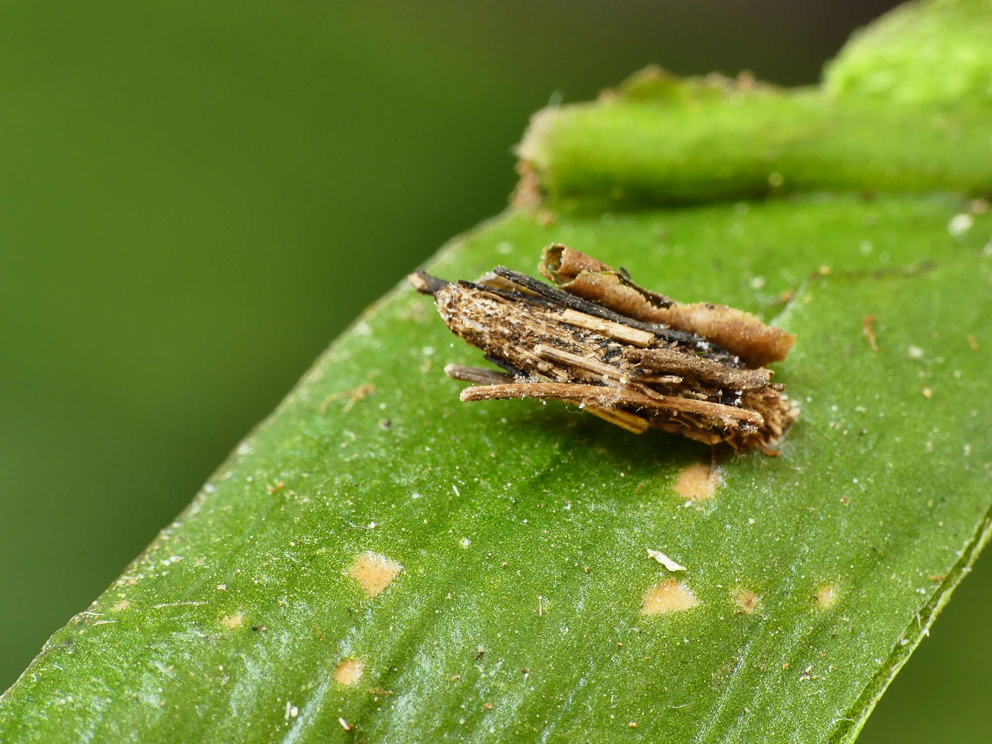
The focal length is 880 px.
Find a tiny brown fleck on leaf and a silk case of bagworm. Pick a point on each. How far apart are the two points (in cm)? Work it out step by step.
Tiny brown fleck on leaf: at (667, 598), depth ~ 2.7 cm
Silk case of bagworm: at (617, 351), depth ~ 2.8 cm
Difference across the image ~ 0.8 cm
Depth difference = 2.8 - 2.7 = 0.1 cm
Total distance = sqrt(difference across the image**2 + depth difference**2) = sqrt(0.8**2 + 0.1**2) = 0.8 cm
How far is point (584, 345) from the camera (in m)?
0.028
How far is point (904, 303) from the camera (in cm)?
3.2
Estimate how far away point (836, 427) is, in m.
0.030
